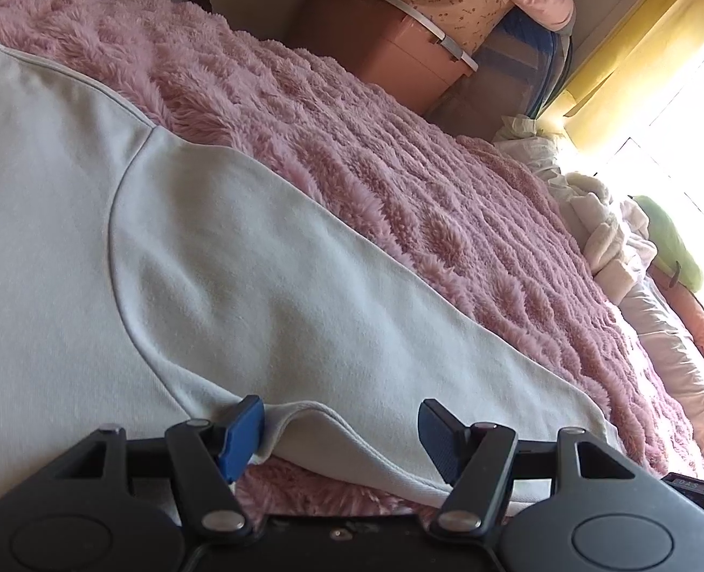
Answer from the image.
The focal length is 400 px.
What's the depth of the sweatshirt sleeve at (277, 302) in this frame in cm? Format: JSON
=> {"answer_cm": 18.4}
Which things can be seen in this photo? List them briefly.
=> Pale garment, fluffy pink blanket, gripper, lidded storage bin, yellow curtain, window, soft items
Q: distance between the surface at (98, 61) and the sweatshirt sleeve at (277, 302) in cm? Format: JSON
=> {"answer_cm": 23.2}
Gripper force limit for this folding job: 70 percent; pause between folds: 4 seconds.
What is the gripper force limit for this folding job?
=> The gripper force limit is 70 percent.
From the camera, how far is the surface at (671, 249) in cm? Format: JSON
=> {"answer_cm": 106.8}
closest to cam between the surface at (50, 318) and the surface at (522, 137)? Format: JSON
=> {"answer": "surface at (50, 318)"}
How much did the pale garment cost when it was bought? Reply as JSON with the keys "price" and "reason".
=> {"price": null, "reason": "The photo can't show what the garment cost."}
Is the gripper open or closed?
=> Open
